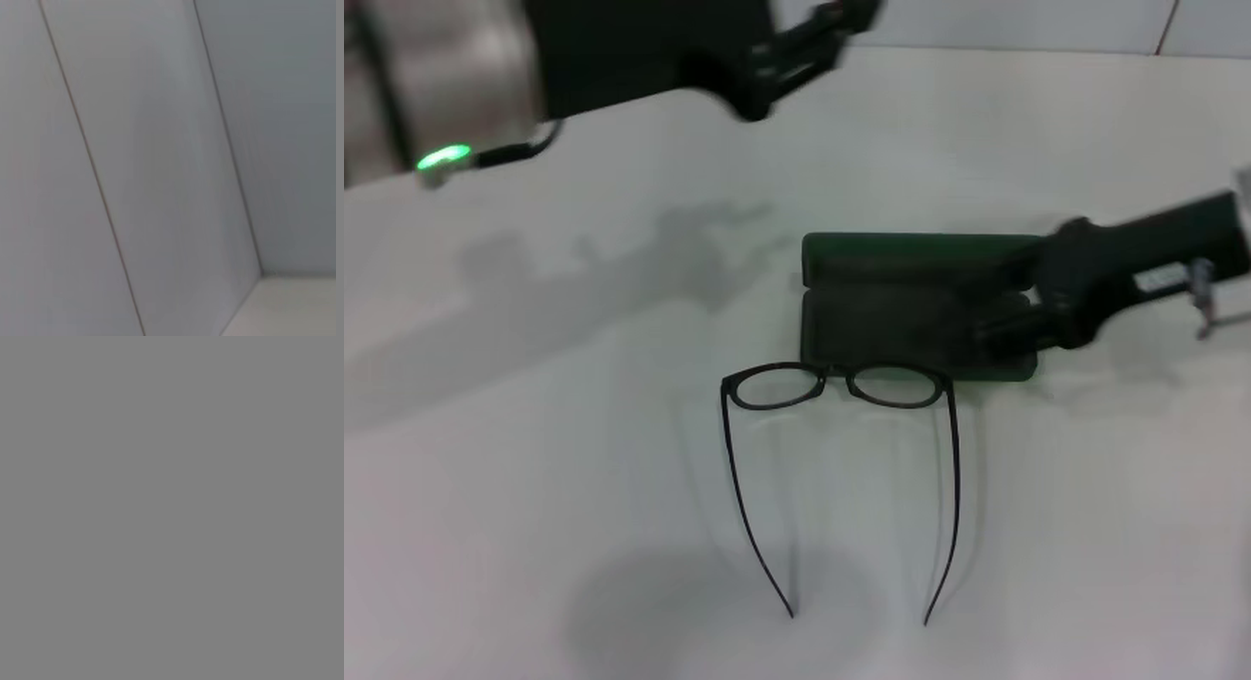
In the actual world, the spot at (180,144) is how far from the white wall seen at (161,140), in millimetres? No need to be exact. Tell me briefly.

Between the spot at (180,144) and the white wall seen at (161,140), the distance is 47 millimetres.

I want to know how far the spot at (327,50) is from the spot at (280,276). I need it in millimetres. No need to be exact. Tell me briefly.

The distance of the spot at (327,50) from the spot at (280,276) is about 446 millimetres.

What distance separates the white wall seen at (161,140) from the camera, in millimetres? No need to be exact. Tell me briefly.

The range from the camera to the white wall seen at (161,140) is 641 millimetres.

